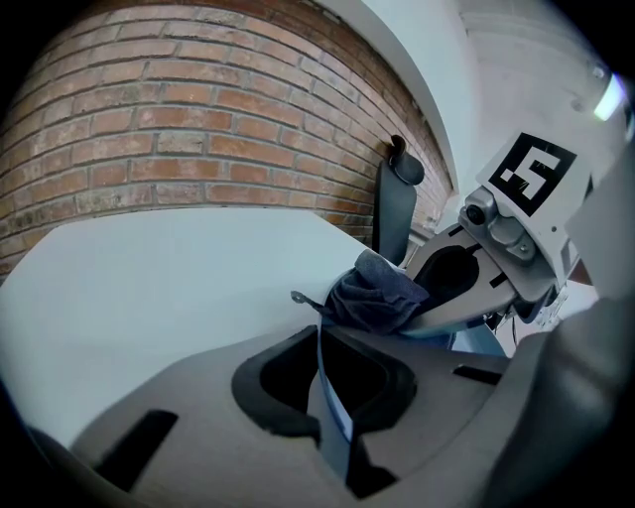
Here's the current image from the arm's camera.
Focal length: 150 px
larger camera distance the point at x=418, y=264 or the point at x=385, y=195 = The point at x=385, y=195
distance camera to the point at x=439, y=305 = 0.10 m
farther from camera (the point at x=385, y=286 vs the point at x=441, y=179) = The point at x=441, y=179
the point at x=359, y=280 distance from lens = 0.14 m
